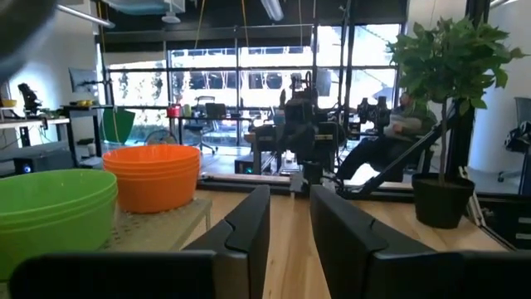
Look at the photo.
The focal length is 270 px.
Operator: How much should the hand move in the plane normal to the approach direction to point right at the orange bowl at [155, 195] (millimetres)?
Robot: Move 140 millimetres left and 97 millimetres down.
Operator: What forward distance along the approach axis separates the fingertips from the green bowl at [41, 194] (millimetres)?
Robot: It's 146 millimetres.
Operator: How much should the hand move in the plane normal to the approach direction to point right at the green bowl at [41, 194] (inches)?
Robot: Go 9.6 inches left and 3.1 inches down.
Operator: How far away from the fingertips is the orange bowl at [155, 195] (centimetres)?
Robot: Around 24.6 centimetres, I'd say.
